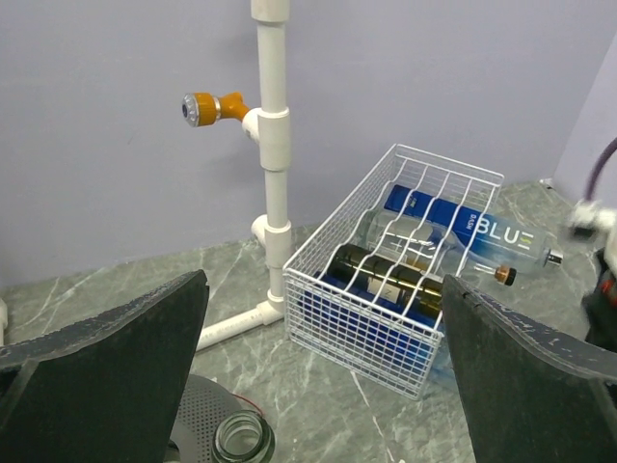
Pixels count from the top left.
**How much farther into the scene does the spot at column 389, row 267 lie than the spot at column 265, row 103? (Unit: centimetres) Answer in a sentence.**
The camera's distance to the spot at column 389, row 267 is greater than its distance to the spot at column 265, row 103 by 17 cm.

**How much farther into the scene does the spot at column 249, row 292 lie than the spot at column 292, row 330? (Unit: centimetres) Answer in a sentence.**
The camera's distance to the spot at column 249, row 292 is greater than its distance to the spot at column 292, row 330 by 9 cm.

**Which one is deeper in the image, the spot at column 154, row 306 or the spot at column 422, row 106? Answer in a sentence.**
Checking the spot at column 422, row 106 against the spot at column 154, row 306, the farther from the camera turns out to be the spot at column 422, row 106.

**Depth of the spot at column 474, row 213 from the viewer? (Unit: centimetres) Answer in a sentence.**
The z-distance from the camera to the spot at column 474, row 213 is 68 cm.

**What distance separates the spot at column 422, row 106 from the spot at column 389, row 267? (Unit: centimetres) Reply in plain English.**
Straight-line distance, the spot at column 422, row 106 to the spot at column 389, row 267: 32 cm.

